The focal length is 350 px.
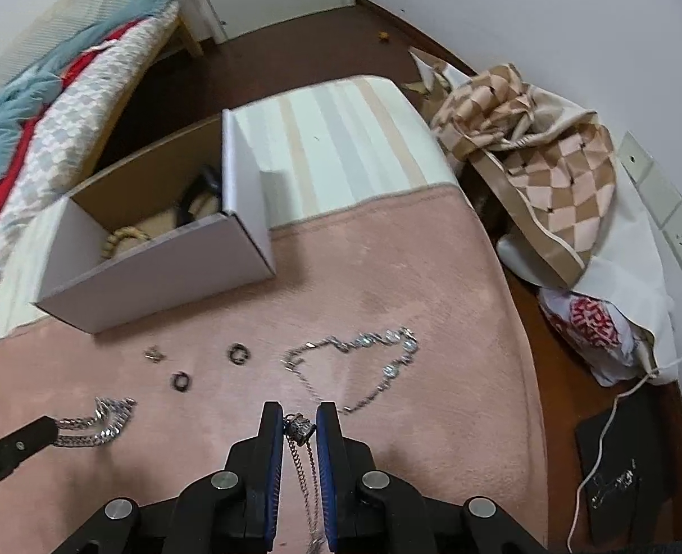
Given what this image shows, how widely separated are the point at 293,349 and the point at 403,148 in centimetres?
19.1

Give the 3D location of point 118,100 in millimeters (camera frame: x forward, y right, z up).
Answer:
(738, -595, 528)

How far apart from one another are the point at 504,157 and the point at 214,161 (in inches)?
22.73

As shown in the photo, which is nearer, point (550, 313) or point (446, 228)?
point (446, 228)

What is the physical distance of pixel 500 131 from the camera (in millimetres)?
582

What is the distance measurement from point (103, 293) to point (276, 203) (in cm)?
15.2

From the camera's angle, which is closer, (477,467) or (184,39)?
(477,467)

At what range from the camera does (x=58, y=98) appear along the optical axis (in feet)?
2.120

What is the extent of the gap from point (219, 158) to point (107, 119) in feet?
2.219

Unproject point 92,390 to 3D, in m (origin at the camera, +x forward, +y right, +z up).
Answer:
(0.217, -0.201, -0.088)

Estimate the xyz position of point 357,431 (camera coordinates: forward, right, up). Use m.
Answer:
(0.179, 0.011, -0.085)

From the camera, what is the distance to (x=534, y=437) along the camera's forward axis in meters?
0.164

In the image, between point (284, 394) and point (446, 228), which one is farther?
point (446, 228)

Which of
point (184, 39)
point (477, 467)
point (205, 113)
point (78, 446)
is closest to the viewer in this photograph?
point (477, 467)

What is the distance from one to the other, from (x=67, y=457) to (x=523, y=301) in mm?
770

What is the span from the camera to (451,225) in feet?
0.779

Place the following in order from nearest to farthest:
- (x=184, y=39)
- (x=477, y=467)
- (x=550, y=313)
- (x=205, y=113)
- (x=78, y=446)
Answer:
(x=477, y=467), (x=78, y=446), (x=550, y=313), (x=205, y=113), (x=184, y=39)

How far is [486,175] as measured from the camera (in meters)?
0.563

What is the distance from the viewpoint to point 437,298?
0.212 m

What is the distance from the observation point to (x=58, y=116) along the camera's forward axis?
57.1 cm

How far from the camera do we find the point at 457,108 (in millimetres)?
587

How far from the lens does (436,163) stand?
0.268 metres

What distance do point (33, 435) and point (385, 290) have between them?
24.5 cm
